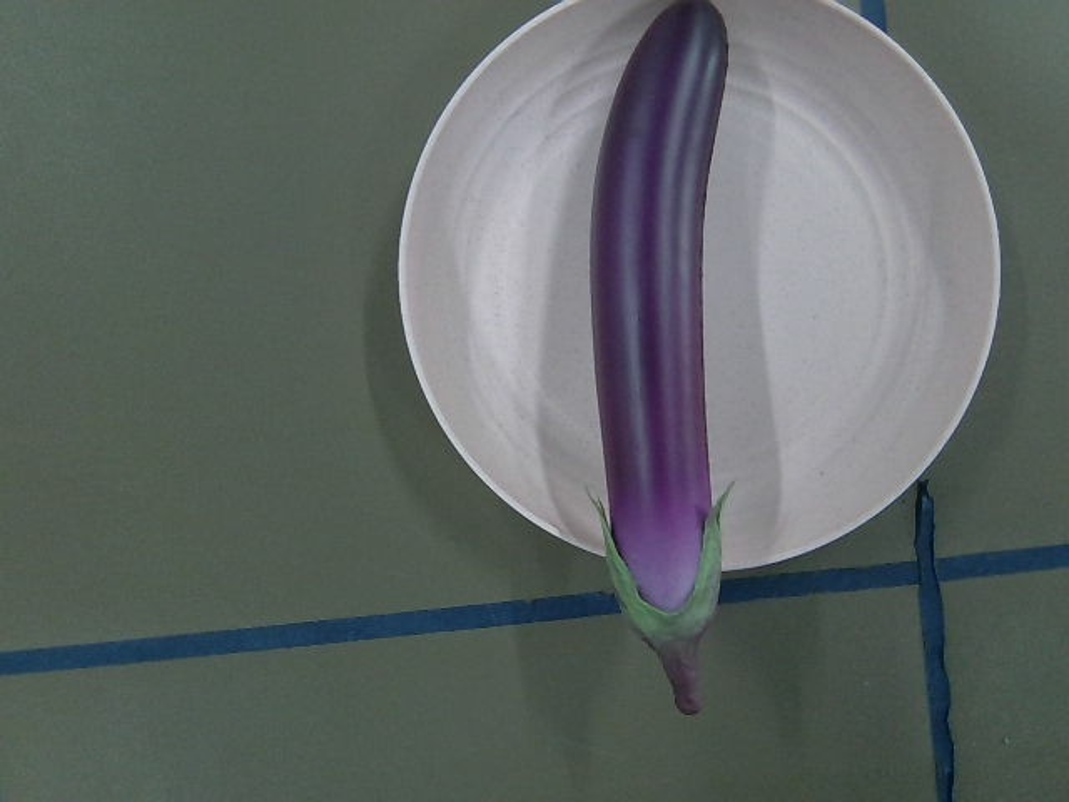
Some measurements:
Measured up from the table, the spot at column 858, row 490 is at 2.2 centimeters.
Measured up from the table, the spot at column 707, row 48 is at 3.0 centimeters.
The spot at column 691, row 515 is 5.5 centimeters above the table.
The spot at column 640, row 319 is 4.4 centimeters above the table.
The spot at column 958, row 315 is 1.9 centimeters above the table.
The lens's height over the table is 32.6 centimeters.
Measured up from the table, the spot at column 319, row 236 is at 0.0 centimeters.
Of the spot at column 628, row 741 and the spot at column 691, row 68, the spot at column 691, row 68 is higher.
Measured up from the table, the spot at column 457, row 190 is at 1.8 centimeters.
